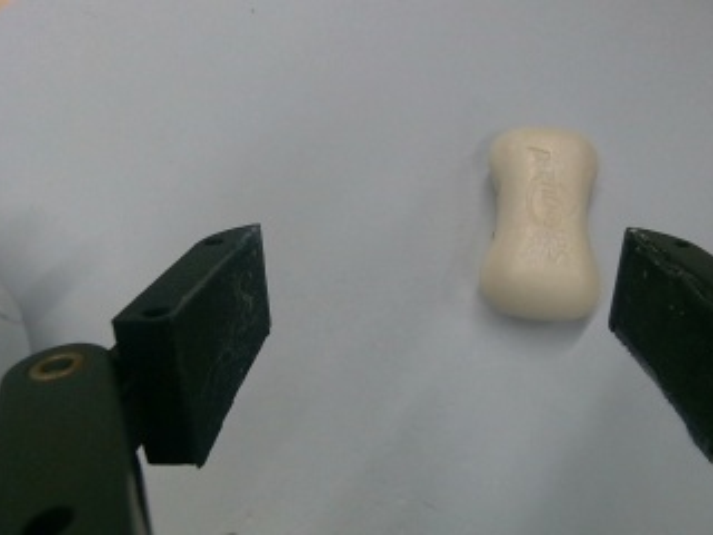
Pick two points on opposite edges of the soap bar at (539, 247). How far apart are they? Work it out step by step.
Real span ≈ 8.8 cm
Edge pixels: (539, 130), (539, 319)
Span in the image = 319 - 130 = 189 px
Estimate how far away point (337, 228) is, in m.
0.241
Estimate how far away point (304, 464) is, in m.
0.201
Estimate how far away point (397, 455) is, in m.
0.201
